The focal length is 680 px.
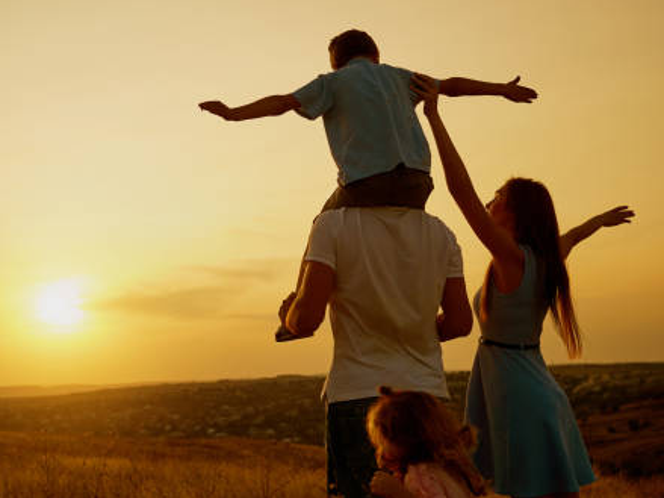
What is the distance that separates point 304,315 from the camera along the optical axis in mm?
2549

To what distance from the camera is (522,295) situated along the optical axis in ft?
11.1

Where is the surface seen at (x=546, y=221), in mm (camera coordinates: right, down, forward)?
(1060, -134, 3458)

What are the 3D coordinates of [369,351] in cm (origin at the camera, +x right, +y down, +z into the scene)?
(14, 40, 263)

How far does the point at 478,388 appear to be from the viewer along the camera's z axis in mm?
3550

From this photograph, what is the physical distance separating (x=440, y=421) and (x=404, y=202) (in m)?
0.85

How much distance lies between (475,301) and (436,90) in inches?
47.5

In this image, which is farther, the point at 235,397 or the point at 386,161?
the point at 235,397

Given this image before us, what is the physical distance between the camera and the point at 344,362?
8.66 feet

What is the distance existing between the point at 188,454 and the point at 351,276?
13.6 meters

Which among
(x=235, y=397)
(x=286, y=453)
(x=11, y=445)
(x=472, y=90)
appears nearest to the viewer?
(x=472, y=90)

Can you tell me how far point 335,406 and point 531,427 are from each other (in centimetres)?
113

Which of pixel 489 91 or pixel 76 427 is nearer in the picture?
pixel 489 91

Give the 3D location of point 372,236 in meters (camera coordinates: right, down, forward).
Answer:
(0.15, -0.05, 2.60)

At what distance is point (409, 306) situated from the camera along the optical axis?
8.61 feet

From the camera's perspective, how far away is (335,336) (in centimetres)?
270

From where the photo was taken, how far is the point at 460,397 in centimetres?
3799

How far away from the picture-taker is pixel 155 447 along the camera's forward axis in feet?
53.8

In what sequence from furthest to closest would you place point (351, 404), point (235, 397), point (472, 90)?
1. point (235, 397)
2. point (472, 90)
3. point (351, 404)

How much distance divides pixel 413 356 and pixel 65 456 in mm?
10116

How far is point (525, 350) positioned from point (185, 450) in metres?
14.2

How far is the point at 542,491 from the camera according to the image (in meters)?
3.15

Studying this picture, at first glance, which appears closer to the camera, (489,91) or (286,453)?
(489,91)
